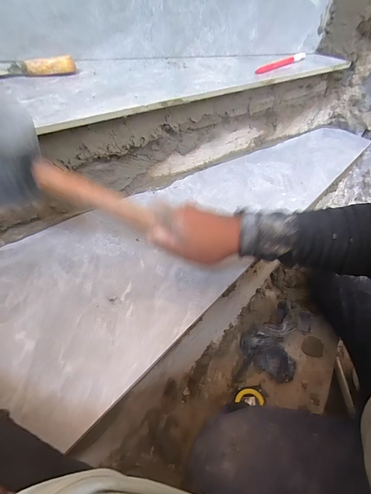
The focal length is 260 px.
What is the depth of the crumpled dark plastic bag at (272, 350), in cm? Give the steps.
Edge pixels: (281, 300), (281, 383)
Physical size parallel to the image plane ≈ 19.4 cm
Size in pixels = 383 - 300 = 83 px
Depth = focal length · physical size / size in pixels = 260 · 19.4 / 83 = 60.8 cm
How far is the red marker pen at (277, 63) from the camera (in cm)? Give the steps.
Edge pixels: (255, 72), (305, 54)
Physical size parallel to the image plane ≈ 10.3 cm
Size in pixels = √((305 - 255)² + (72 - 54)²) = 53 px
Depth = focal length · physical size / size in pixels = 260 · 10.3 / 53 = 50.5 cm
